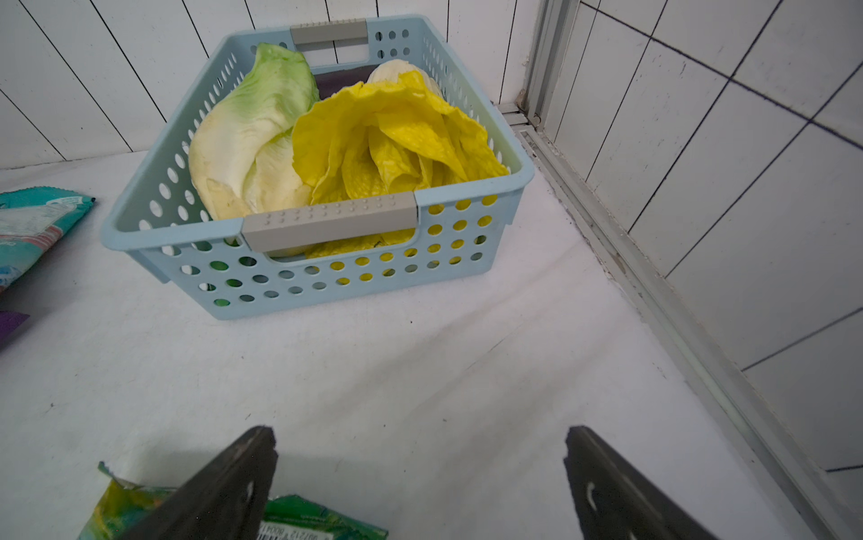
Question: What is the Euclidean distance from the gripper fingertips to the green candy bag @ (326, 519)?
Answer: 3.1 inches

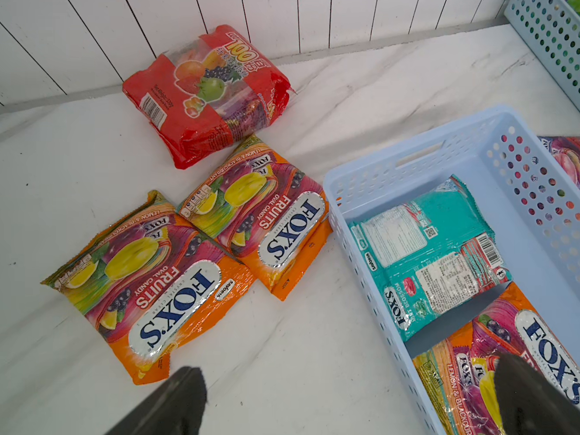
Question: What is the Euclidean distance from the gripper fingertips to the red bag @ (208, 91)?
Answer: 13.5 inches

